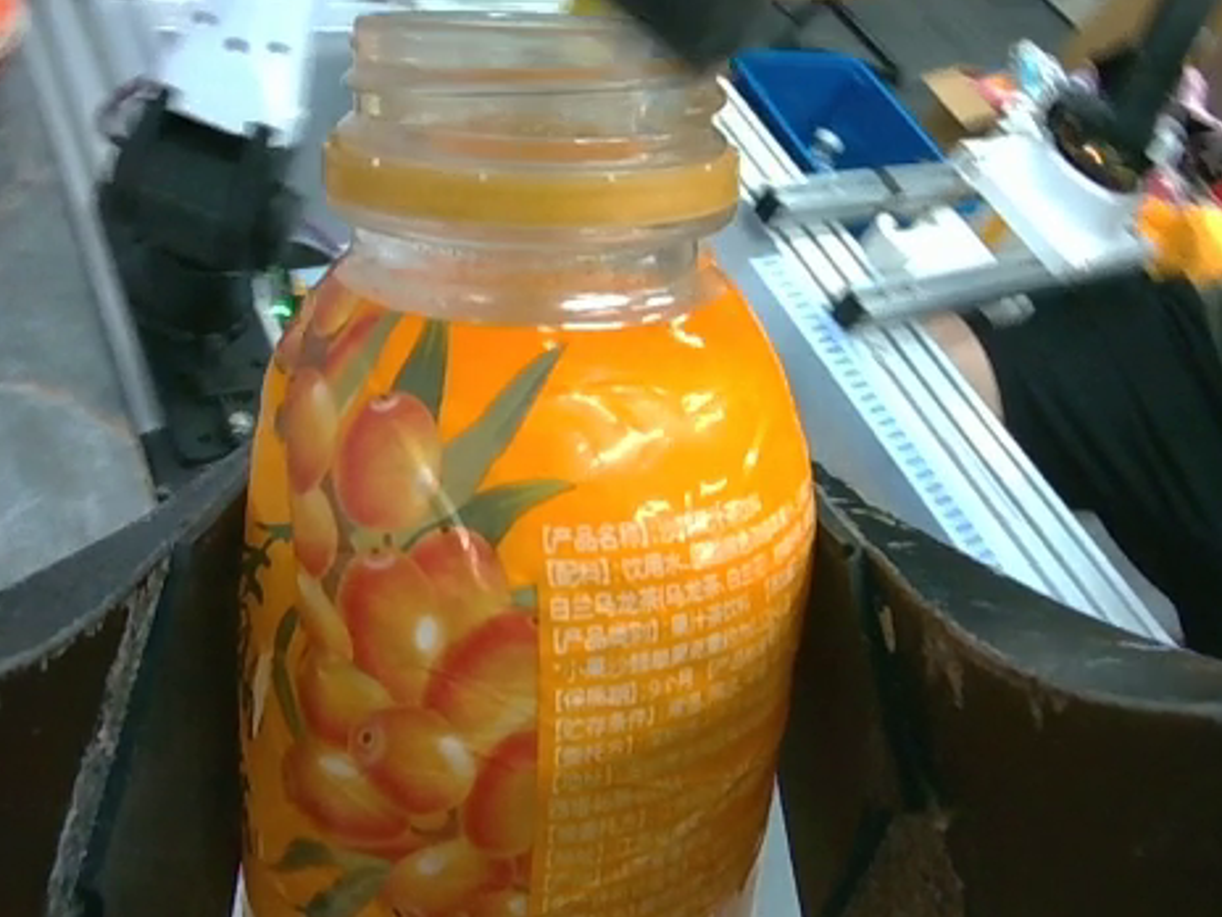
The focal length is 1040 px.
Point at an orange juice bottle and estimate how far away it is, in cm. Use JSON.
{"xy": [530, 501], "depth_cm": 8.7}
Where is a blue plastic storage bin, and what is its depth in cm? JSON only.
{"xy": [799, 93], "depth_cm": 184.1}
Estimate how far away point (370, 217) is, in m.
0.097
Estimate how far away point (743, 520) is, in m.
0.093
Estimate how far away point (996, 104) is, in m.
2.470
